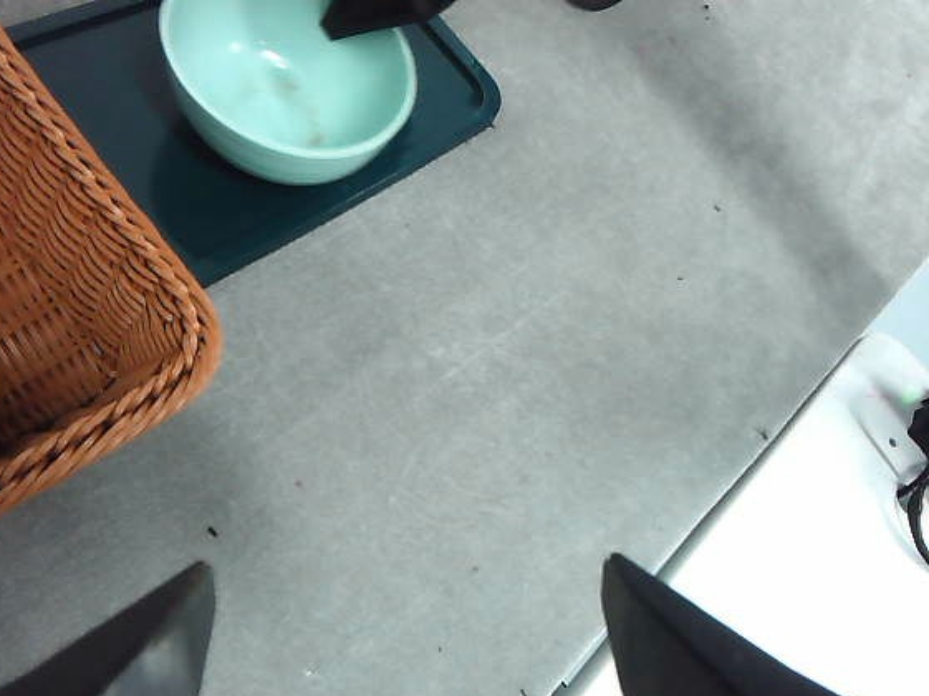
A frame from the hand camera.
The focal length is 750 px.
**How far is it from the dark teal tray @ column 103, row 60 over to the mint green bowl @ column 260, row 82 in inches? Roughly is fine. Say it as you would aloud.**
three inches

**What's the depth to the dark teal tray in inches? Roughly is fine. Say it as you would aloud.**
fifteen inches

